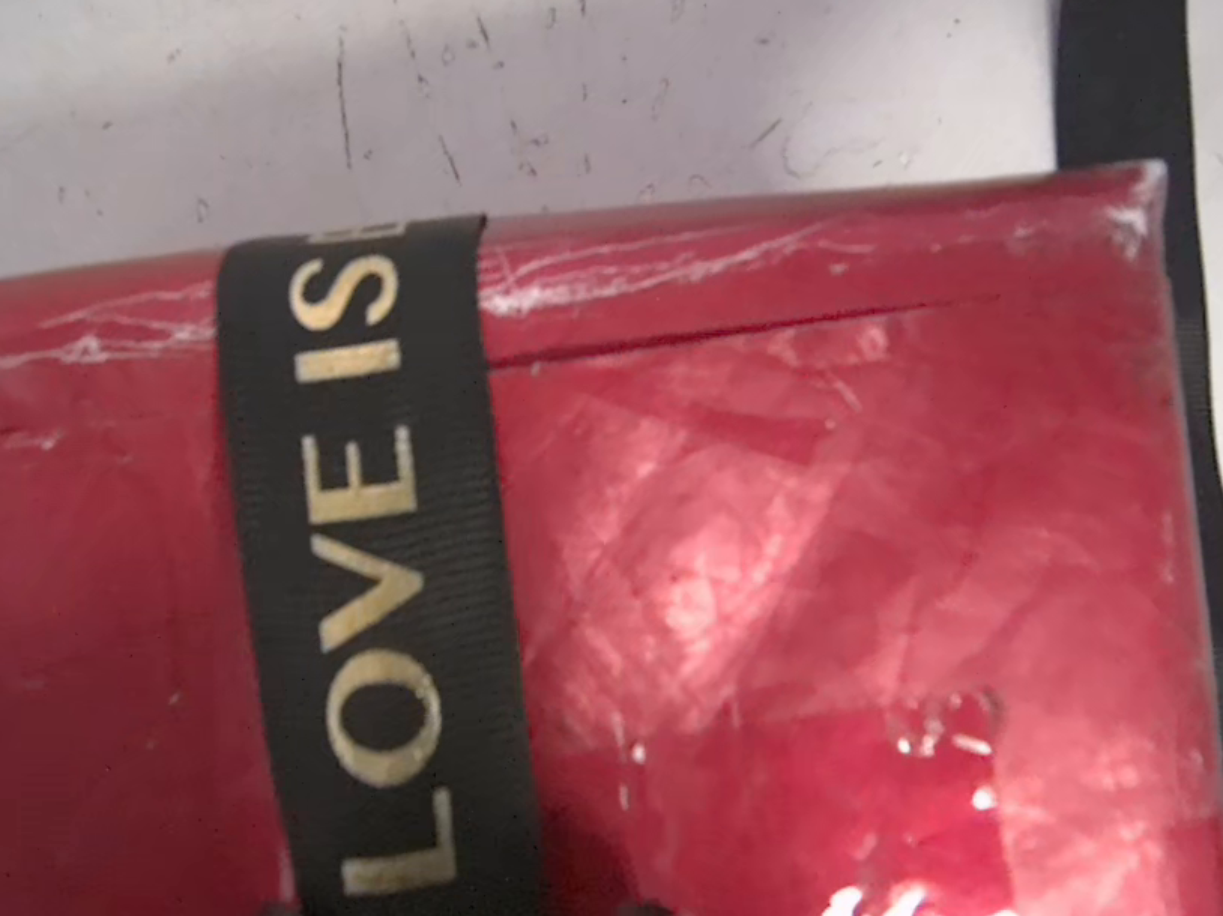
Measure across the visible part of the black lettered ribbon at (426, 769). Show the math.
Actual span ~ 2.3 cm
Edges: (277, 785), (531, 759)
Span in the image = sqrt((531 - 277)**2 + (785 - 759)**2) = 255 px
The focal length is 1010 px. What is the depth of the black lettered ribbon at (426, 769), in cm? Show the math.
Depth = focal length * actual span / span in the image = 1010 * 2.3 / 255 = 9.1 cm
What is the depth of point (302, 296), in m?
0.093
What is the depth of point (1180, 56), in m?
0.176
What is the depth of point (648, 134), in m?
0.171
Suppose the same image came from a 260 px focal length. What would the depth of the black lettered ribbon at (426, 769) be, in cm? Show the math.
Depth = focal length * actual span / span in the image = 260 * 2.3 / 255 = 2.3 cm
